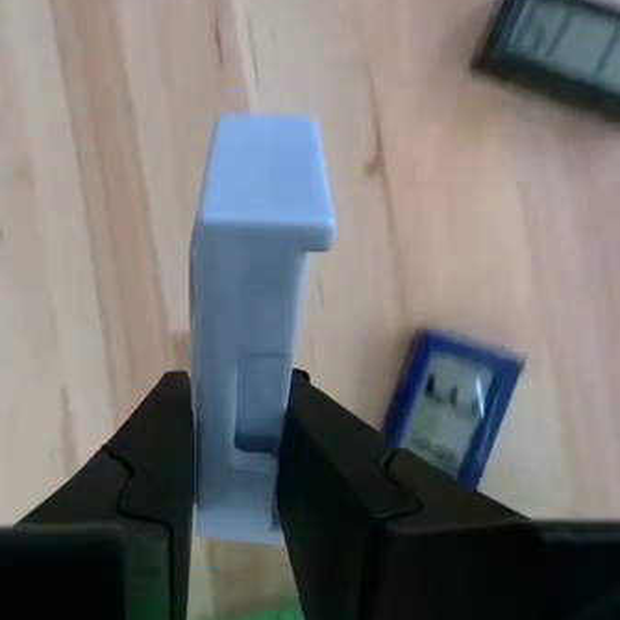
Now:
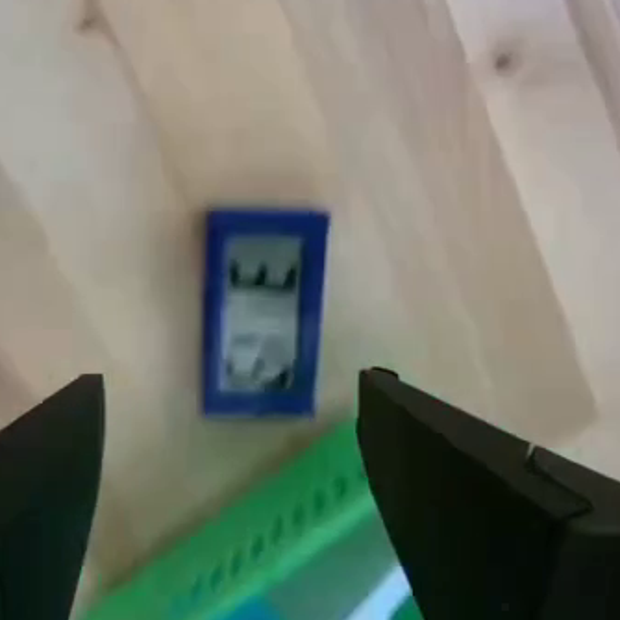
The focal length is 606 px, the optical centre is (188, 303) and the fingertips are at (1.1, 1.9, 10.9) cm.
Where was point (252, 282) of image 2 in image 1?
[443, 399]
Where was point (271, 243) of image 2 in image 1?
[465, 369]
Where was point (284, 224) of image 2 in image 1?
[482, 359]
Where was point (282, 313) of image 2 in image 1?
[460, 431]
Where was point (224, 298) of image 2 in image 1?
[415, 403]
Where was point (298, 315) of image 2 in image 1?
[474, 436]
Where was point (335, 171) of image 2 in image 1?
[533, 331]
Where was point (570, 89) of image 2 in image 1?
out of view
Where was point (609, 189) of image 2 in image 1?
out of view
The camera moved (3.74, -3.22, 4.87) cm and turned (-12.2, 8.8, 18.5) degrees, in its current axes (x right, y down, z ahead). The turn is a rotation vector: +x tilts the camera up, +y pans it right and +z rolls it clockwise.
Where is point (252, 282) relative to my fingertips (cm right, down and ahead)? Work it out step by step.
Same point in image 1: (443, 399)
Lens distortion: small
Without the rotation = (443, 399) rotated by (12.2, -8.8, -18.5) degrees = (337, 202)
Shift in x = 337 - 252 = 85 px
Pixels from centre = 337 - 188 = 149 px
Depth = (focal length * move right - pixels from centre * move ahead) / shift = (606 * 3.74 - 149 * 4.87) / 85 = (2266.44 - 725.63) / 85 = 1540.81 / 85 = 18.1 cm
Right of the camera = (x - centre x) * depth / focal length = (252 - 188) * 18.1 / 606 = 1.9 cm
Down from the camera = (y - centre y) * depth / focal length = (282 - 303) * 18.1 / 606 = -0.6 cm
From the fingertips = (right, down, depth) - fingertips = (1.9, -0.6, 18.1) - (1.1, 1.9, 10.9) = (0.8, -2.5, 7.2) cm
Between the fingers? no
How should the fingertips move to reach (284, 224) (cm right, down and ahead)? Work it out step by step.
Same point in image 1: (482, 359)
Lens distortion: small
Without the rotation = (482, 359) rotated by (12.2, -8.8, -18.5) degrees = (362, 154)
Shift in x = 362 - 284 = 78 px
Pixels from centre = 362 - 188 = 174 px
Depth = (focal length * move right - pixels from centre * move ahead) / shift = (606 * 3.74 - 174 * 4.87) / 78 = (2266.44 - 847.38) / 78 = 1419.06 / 78 = 18.2 cm
Right of the camera = (x - centre x) * depth / focal length = (284 - 188) * 18.2 / 606 = 2.9 cm
Down from the camera = (y - centre y) * depth / focal length = (224 - 303) * 18.2 / 606 = -2.4 cm
From the fingertips = (right, down, depth) - fingertips = (2.9, -2.4, 18.2) - (1.1, 1.9, 10.9) = (1.8, -4.3, 7.3) cm
Between the fingers? no
